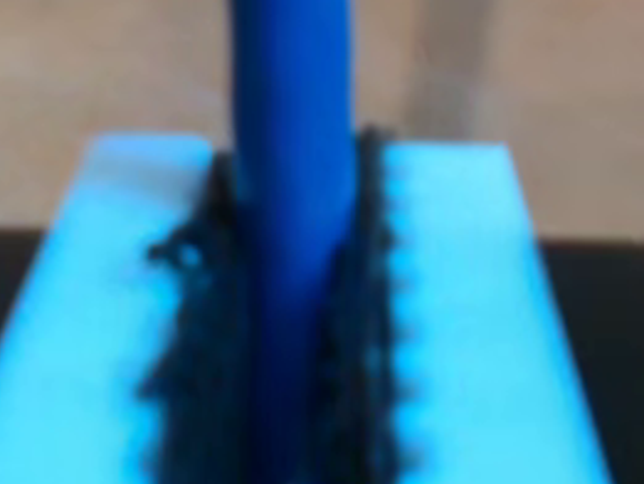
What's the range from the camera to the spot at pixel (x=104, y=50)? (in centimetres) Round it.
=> 18 cm
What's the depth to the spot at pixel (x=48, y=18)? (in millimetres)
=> 182 mm
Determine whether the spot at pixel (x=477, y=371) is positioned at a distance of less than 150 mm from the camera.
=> Yes
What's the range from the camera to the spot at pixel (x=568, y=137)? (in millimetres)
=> 185 mm
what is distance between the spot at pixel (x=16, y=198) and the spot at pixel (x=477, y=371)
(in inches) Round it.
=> 5 in
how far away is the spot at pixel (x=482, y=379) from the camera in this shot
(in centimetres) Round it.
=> 8 cm
